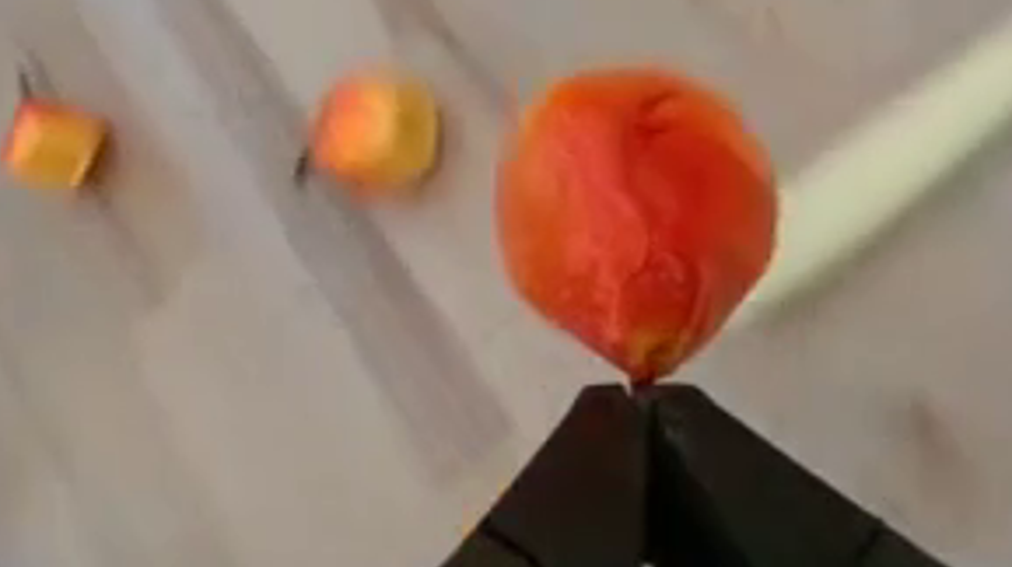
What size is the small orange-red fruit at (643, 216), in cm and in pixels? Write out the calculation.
Actual size: about 2.9 cm
Edges: (518, 116), (745, 298)
Size in the image = sqrt((745 - 518)^2 + (298 - 116)^2) = 291 px
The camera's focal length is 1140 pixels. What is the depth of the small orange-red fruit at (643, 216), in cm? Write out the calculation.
Depth = focal length * actual size / size in the image = 1140 * 2.9 / 291 = 11.4 cm
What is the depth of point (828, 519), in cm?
7.5
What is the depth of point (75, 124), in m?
0.333
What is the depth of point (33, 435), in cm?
35.1
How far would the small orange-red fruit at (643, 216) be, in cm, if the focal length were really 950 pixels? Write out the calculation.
Depth = focal length * actual size / size in the image = 950 * 2.9 / 291 = 9.5 cm
